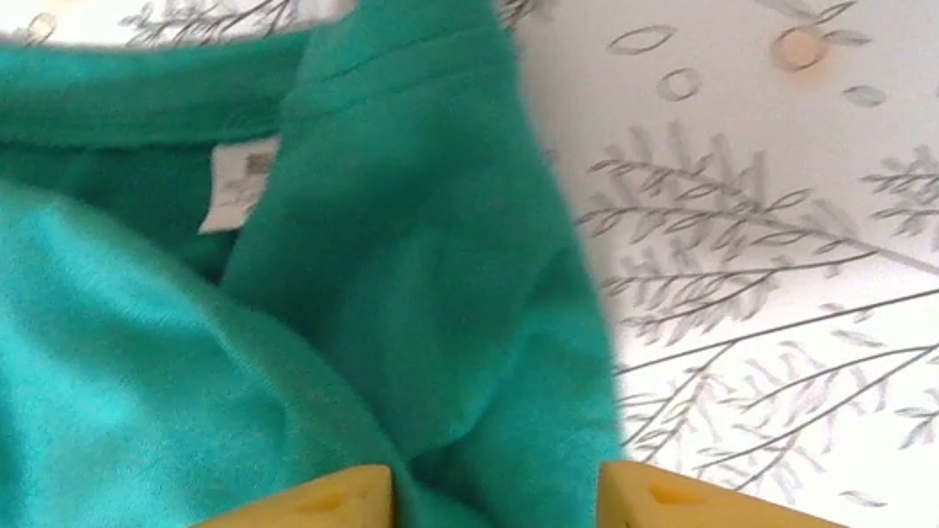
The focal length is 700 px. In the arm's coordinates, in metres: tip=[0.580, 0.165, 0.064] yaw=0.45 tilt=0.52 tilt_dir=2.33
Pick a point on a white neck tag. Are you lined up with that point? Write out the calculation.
White neck tag: pixel (239, 184)
Where the gripper would land: (525, 437)
Offset right in the image ≈ -0.058 m
Offset up in the image ≈ 0.049 m
Image right, in the arm's axes = (cos(yaw), sin(yaw)) = (cos(0.45), sin(0.45)) = (0.900, 0.435)
Image up, in the arm's axes = (-sin(yaw), cos(yaw)) = (-0.435, 0.900)
Move = offset right · image right + offset up · image up = -0.058 · (0.900, 0.435) + 0.049 · (-0.435, 0.900) = (-0.074, 0.019) m
Target = tip + move = (0.580, 0.165) + (-0.074, 0.019) = (0.506, 0.184) m
Length of the move = √((-0.074)² + 0.019²) = 0.076 m
Lined up (within 0.02 m)? 0.076 ≥ 0.02, so no
